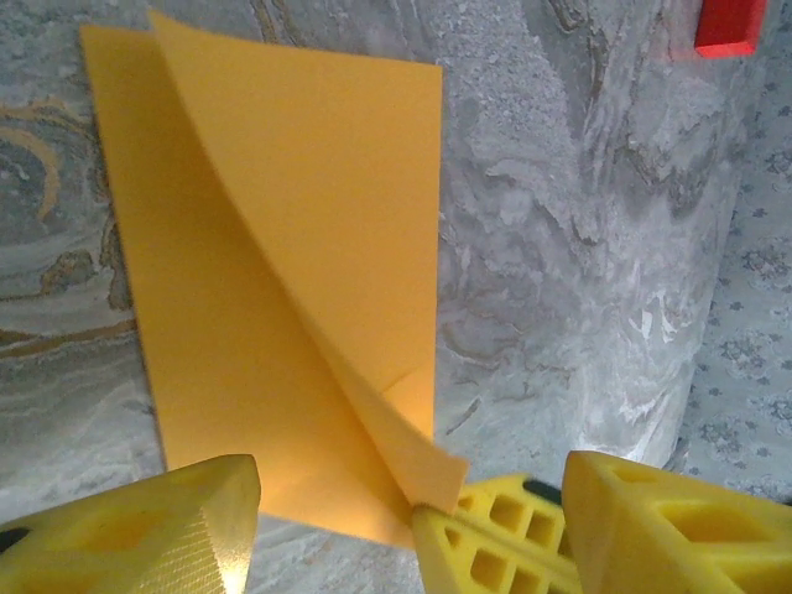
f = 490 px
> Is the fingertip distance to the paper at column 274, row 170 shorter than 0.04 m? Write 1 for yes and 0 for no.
0
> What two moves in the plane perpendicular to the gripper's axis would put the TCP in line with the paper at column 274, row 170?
0.033 m left, 0.049 m up
